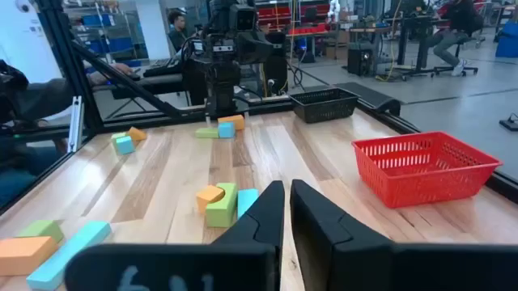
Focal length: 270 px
Question: If the image were displayed upside down on a monitor, which of the green block near (x=220, y=210) or the light blue block near (x=45, y=278) would a viewer see further up the screen?
Answer: the light blue block

Question: If you pull the light blue block near (x=45, y=278) toward the centre of the photo, on which side of it are you, left or right?
Answer: right

Question: Someone behind the camera is looking at the light blue block near (x=45, y=278). Which way should they turn their head to see the orange block near (x=211, y=194), left or right?
Answer: right

Question: If paint floods the photo upward from the bottom, does the orange block near (x=211, y=194) stay clear of it longer than the light blue block near (x=45, y=278)?
Answer: yes

